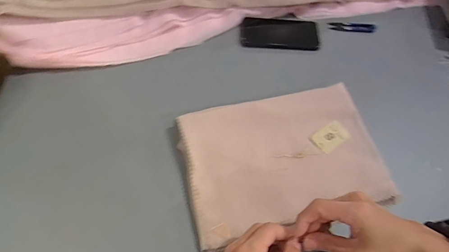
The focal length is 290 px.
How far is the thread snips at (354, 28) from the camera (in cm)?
66.4
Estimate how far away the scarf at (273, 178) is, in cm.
46.8
